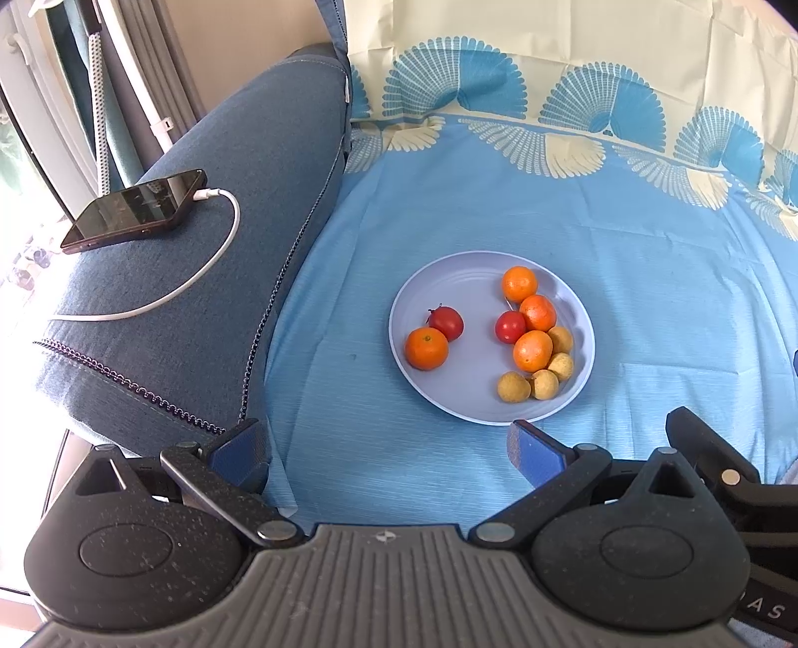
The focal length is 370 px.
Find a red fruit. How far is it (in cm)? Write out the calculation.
Pixel: (448, 323)
Endpoints: (431, 310), (462, 333)
Apparent size = √((462 − 431)² + (333 − 310)²) = 39 px
Physical size ≈ 3.5 cm
Distance = focal length × physical size / apparent size = 370 × 3.5 / 39 = 33.2 cm
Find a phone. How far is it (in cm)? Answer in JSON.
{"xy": [135, 212], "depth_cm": 25.1}
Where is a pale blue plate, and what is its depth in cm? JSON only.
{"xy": [439, 384], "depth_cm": 31.9}
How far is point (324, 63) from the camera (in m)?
0.519
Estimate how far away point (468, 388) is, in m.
0.316
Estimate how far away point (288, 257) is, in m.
0.387
